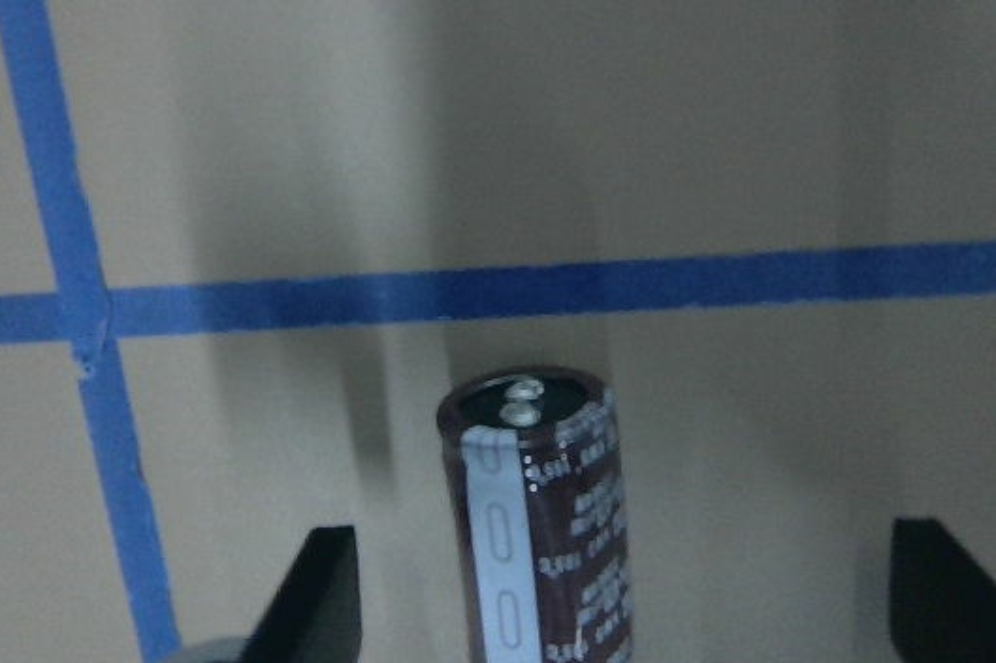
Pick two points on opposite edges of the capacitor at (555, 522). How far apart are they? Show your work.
Real span ≈ 2.9 cm
Endpoints: (457, 534), (624, 515)
Apparent span = √((624 − 457)² + (534 − 515)²) = 168 px
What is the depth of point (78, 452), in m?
0.176
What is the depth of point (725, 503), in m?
0.167
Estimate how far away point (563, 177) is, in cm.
15.5
